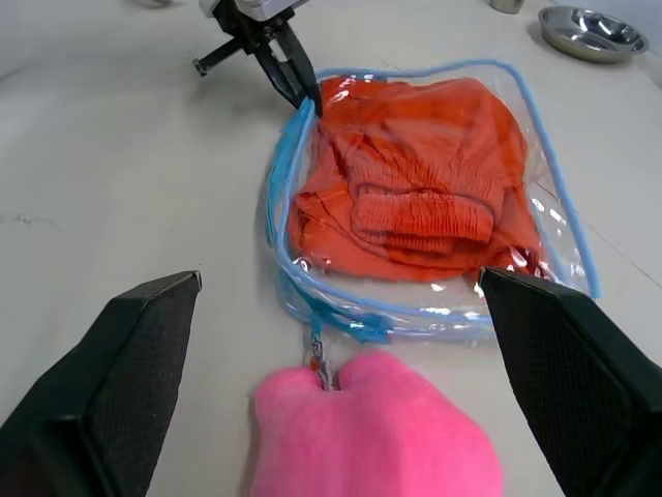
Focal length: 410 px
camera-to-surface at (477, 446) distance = 152 millimetres
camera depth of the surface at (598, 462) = 62 millimetres
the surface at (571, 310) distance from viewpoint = 70 millimetres
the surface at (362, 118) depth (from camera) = 324 millimetres
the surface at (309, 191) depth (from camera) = 274 millimetres
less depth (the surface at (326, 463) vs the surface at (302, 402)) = the surface at (326, 463)
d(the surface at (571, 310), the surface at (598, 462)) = 24 millimetres
